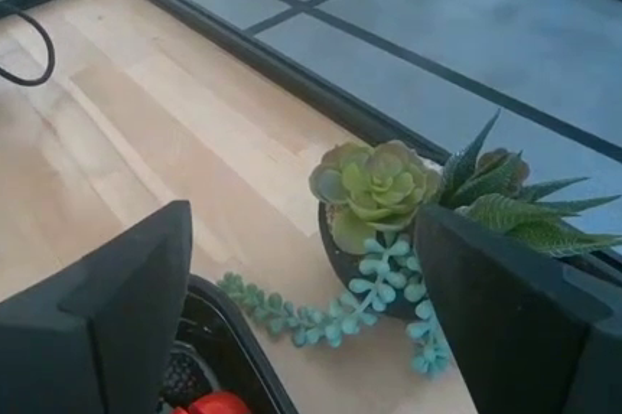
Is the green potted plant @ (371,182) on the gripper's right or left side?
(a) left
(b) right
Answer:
b
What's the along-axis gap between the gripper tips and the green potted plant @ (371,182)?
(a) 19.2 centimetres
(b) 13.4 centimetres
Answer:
b
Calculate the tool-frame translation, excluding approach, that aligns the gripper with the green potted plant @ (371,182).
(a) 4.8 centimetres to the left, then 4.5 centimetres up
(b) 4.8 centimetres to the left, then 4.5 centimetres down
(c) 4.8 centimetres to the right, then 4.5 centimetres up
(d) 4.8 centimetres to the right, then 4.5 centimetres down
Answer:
d
